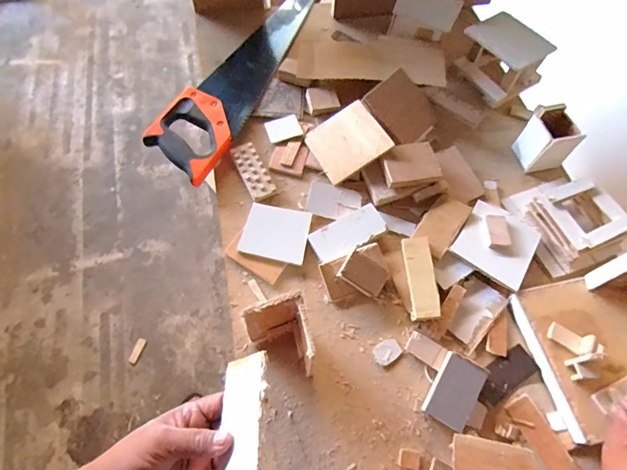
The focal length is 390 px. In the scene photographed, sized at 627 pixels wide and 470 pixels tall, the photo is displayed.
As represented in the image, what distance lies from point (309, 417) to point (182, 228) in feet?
3.59

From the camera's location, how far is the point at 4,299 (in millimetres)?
1293

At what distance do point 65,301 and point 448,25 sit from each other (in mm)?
1375

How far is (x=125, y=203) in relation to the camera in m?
1.46

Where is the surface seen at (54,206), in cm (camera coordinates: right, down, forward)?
(-96.4, -10.5, 140.4)

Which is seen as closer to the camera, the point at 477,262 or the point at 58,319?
the point at 477,262

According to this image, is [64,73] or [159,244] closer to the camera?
[159,244]

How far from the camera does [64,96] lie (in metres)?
1.59

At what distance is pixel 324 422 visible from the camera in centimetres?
44.4

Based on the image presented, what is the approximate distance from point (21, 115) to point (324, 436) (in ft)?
5.91

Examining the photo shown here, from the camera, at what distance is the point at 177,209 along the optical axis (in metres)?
1.47

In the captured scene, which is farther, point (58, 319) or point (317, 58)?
point (58, 319)

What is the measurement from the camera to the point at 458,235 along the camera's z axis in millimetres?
535

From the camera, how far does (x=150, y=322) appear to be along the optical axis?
49.90 inches

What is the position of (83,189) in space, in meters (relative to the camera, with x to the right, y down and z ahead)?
(-0.892, -0.177, 1.469)

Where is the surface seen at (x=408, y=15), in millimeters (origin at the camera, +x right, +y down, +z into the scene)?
(157, -369, 665)

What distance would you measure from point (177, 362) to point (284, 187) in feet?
2.92

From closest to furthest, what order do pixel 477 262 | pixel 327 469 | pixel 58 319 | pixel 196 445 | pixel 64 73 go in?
pixel 196 445, pixel 327 469, pixel 477 262, pixel 58 319, pixel 64 73

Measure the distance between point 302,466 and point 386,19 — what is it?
68.4 centimetres

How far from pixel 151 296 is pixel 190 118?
2.923 ft

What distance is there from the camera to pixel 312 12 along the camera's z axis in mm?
736

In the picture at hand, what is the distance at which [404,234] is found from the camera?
555 millimetres

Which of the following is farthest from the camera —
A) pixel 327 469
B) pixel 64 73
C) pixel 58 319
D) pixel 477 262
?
pixel 64 73
